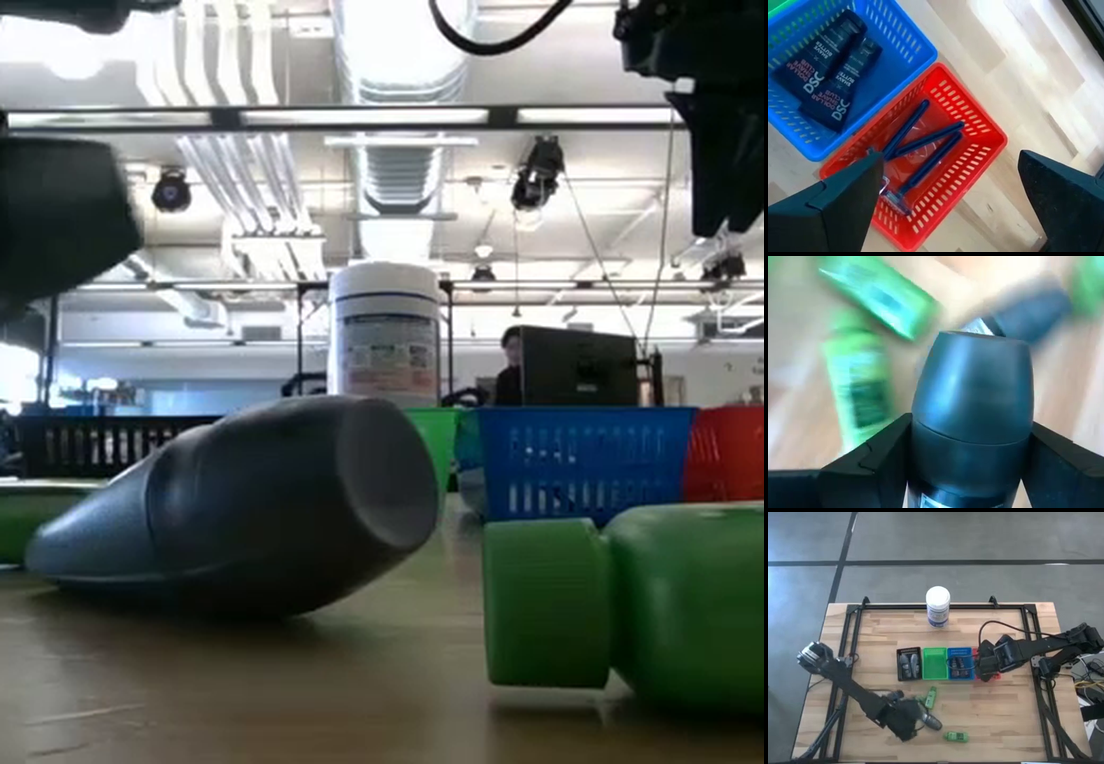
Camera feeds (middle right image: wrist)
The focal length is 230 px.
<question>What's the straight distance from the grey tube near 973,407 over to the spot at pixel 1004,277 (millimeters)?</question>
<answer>approx 181 millimeters</answer>
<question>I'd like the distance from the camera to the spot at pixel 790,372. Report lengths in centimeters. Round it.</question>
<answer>19 centimeters, roughly.</answer>
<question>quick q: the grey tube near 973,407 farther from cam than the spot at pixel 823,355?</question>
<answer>Nope.</answer>
